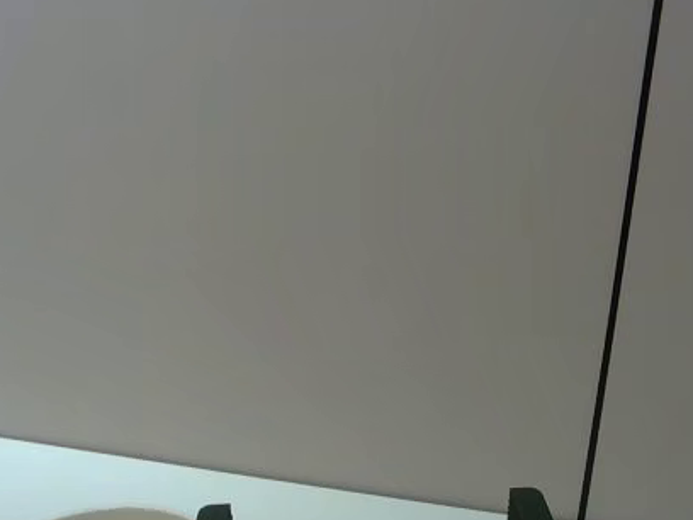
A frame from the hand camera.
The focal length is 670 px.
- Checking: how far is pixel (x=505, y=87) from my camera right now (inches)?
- It's about 13.6in away.
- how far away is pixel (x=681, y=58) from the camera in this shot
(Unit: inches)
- Depth: 12.5in.
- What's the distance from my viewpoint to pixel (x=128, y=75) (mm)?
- About 400mm.
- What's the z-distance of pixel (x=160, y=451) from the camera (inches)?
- It's 18.7in away.
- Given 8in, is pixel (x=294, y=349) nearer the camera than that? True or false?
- false
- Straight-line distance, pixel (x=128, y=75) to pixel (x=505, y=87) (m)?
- Roughly 0.215m in a straight line.
